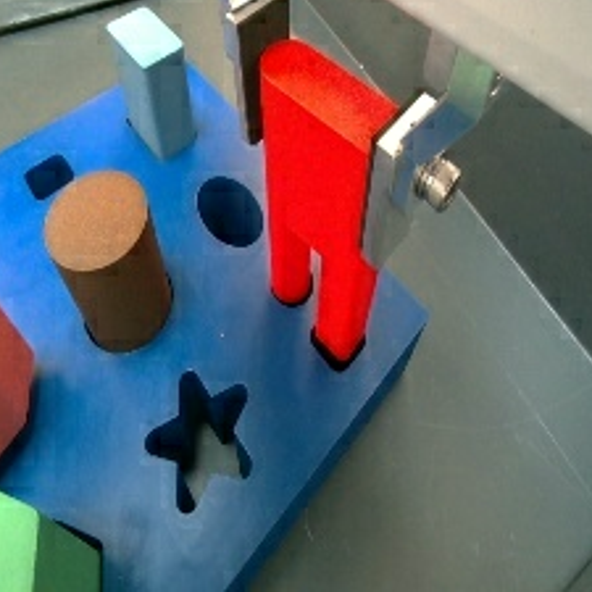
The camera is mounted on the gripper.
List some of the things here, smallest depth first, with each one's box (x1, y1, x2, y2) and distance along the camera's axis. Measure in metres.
- brown cylinder: [45, 171, 171, 353]; 0.158 m
- light blue rectangular block: [108, 8, 195, 158]; 0.212 m

